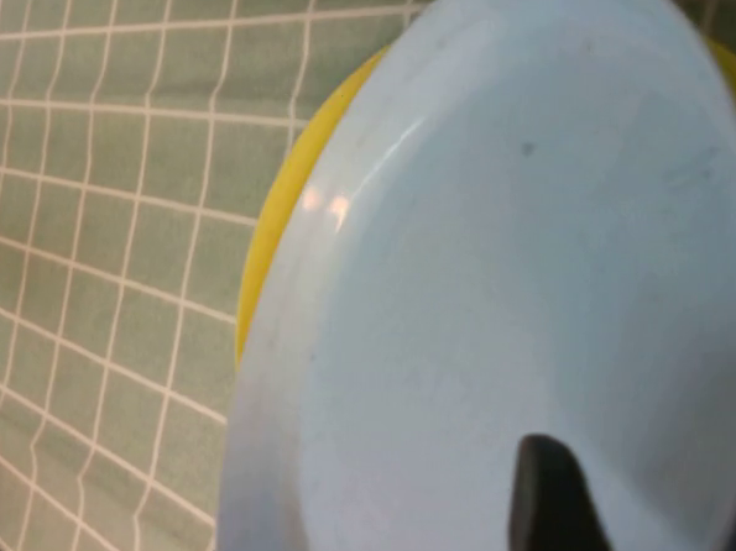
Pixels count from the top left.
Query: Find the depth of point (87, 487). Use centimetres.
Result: roughly 36.6 cm
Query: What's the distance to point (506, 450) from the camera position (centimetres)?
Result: roughly 19.3 cm
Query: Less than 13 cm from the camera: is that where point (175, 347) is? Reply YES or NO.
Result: NO
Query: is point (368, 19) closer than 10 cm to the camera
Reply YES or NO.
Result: NO
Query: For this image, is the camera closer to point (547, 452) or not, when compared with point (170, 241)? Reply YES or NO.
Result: YES
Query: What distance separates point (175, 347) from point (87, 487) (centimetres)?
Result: roughly 10.0 cm
